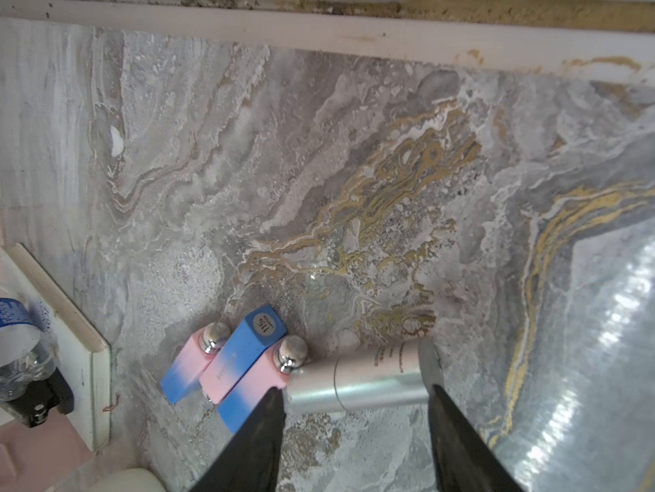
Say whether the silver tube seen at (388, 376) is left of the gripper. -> no
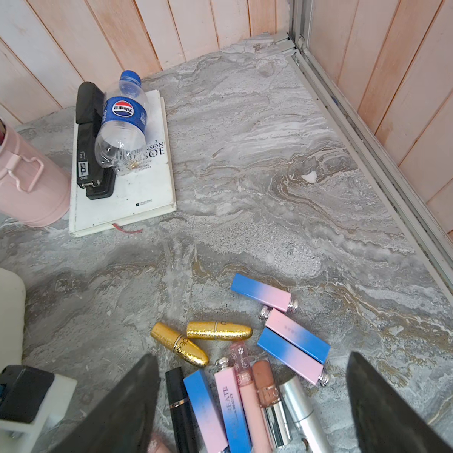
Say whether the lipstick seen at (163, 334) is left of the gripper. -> yes
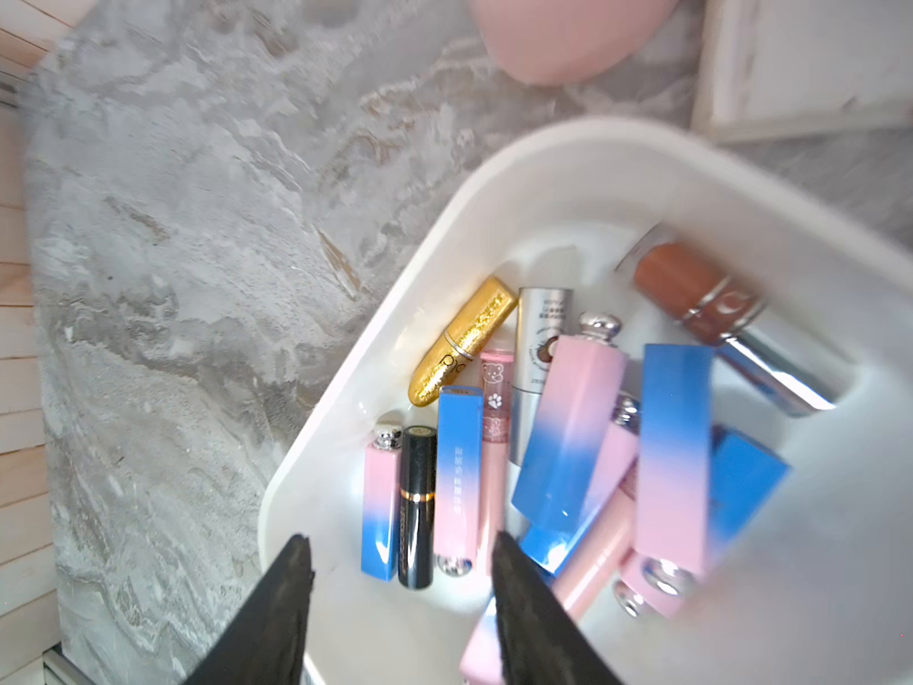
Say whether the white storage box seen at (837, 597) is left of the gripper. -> no
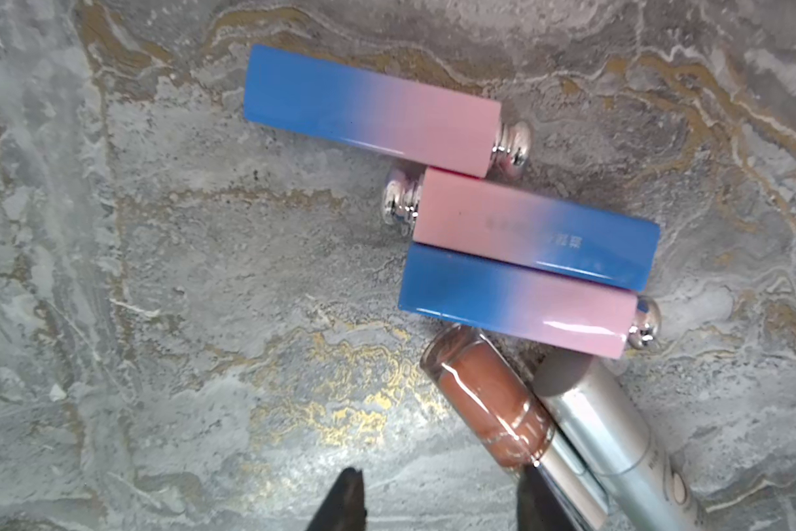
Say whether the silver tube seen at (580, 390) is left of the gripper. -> no
